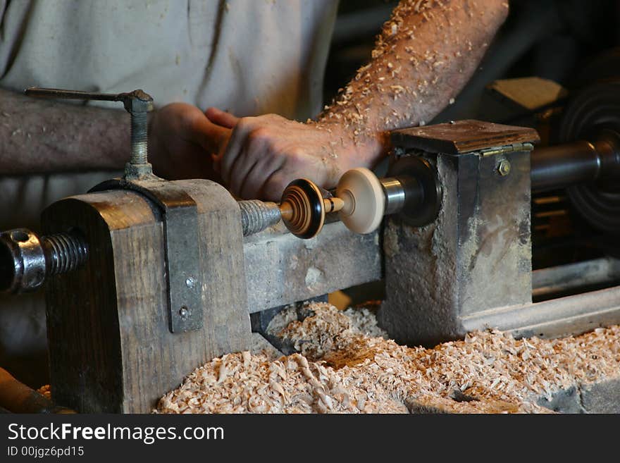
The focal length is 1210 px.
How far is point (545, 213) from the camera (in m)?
1.252
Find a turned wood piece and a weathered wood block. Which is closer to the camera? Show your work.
Turned wood piece: at (346, 203), depth ≈ 94.3 cm
Weathered wood block: at (134, 299), depth ≈ 78.4 cm
Compare the depths: 78.4 < 94.3
Closer: weathered wood block
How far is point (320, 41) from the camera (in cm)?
135.9
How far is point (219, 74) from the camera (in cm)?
128.7
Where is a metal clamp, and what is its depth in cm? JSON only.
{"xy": [164, 199], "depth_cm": 79.3}
